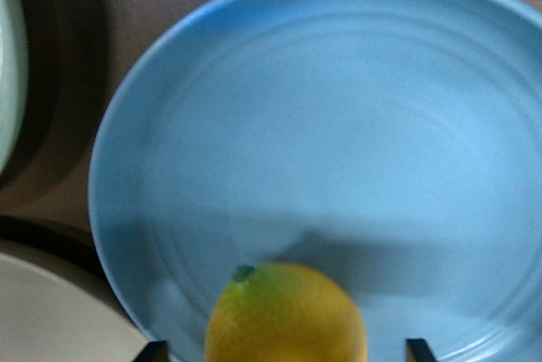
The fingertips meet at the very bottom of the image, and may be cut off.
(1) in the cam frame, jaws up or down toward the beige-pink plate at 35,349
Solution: down
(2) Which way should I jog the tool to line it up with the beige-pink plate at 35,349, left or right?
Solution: left
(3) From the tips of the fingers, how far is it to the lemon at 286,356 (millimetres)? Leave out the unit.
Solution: 20
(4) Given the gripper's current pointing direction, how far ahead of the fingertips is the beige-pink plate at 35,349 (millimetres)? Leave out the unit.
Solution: 68
